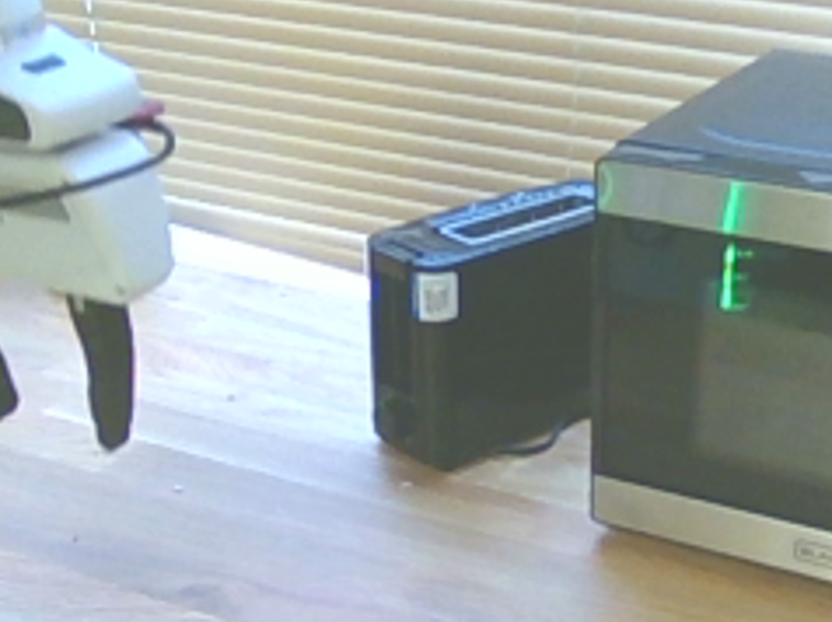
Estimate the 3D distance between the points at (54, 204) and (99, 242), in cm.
3.2
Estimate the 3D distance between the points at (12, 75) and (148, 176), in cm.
7.2
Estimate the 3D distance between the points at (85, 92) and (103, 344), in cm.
13.1
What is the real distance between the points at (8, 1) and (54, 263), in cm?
12.1
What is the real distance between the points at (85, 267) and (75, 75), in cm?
8.9
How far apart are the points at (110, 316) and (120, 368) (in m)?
0.033
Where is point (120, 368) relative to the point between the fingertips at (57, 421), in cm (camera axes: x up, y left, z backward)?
2.5, -4.8, 4.1
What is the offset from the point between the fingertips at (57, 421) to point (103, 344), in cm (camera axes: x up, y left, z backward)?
3.6, -4.6, 6.0
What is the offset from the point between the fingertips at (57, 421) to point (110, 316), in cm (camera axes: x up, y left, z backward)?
5.0, -5.1, 6.3
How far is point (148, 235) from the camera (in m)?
0.655
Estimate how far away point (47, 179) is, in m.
0.643
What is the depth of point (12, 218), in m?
0.668
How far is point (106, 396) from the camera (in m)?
0.717
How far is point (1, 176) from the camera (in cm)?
66.1
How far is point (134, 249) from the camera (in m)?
0.649
